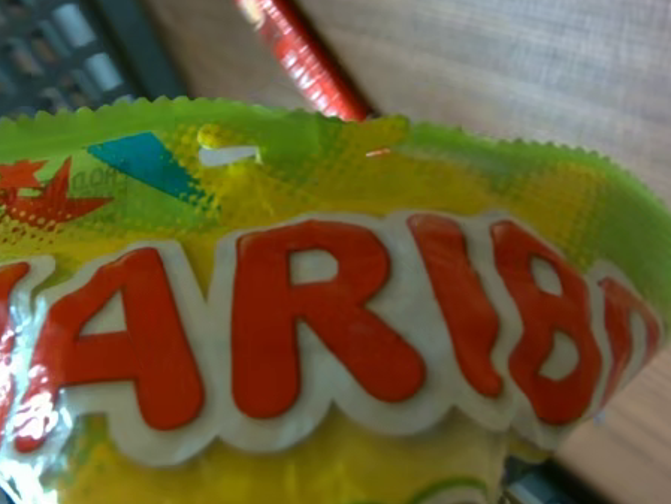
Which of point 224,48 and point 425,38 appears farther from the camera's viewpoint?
point 224,48

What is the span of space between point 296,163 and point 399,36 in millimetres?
130

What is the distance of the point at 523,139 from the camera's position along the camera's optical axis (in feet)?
0.567

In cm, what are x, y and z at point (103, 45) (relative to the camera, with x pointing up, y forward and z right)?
(15.1, 34.6, -17.0)

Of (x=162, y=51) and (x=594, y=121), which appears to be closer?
(x=594, y=121)

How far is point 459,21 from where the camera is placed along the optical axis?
15.9cm

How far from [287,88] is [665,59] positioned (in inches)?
7.64

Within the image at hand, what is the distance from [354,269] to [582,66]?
4.47 inches

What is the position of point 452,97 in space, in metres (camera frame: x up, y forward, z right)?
(0.058, 0.185, 0.044)

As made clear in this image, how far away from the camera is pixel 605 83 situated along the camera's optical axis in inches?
5.40

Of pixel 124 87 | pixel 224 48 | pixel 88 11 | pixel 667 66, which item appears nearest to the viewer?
pixel 667 66

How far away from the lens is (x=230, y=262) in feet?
0.215

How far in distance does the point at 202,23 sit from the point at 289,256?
28.8 cm

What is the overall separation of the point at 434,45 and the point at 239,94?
0.629 ft

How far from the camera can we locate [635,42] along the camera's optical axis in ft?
0.408

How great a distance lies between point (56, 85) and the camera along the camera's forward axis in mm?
331

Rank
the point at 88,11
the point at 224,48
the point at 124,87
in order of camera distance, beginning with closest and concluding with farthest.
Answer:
the point at 224,48 < the point at 88,11 < the point at 124,87

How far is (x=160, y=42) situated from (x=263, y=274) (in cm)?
37.9

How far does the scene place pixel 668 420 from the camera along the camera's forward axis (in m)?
0.217

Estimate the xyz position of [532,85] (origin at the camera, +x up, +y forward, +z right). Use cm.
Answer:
(5.2, 15.5, 6.2)

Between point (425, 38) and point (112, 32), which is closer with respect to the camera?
point (425, 38)

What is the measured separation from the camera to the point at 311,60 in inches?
8.65

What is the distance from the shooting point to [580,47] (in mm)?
135
